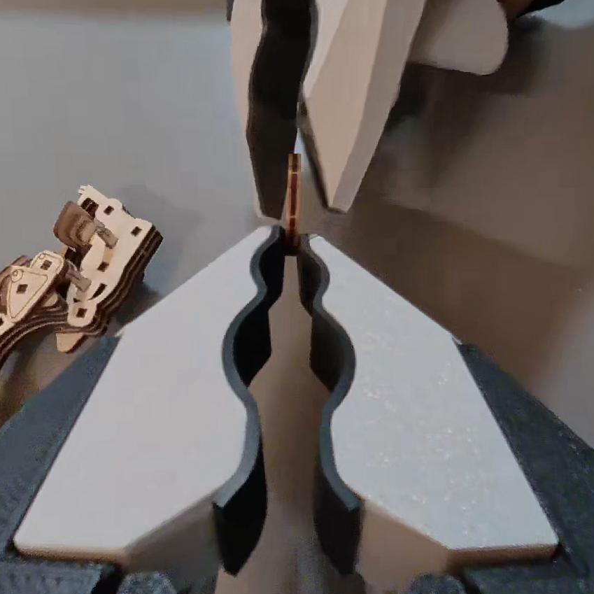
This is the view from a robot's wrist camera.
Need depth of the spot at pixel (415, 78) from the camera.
Roughly 8.8 in.

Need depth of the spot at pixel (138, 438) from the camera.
Roughly 3.1 in.

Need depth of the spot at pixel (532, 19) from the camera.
Roughly 9.0 in.

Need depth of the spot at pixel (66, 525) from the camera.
Roughly 2.6 in.

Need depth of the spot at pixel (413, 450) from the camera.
Roughly 3.0 in.

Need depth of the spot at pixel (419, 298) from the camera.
Roughly 7.2 in.

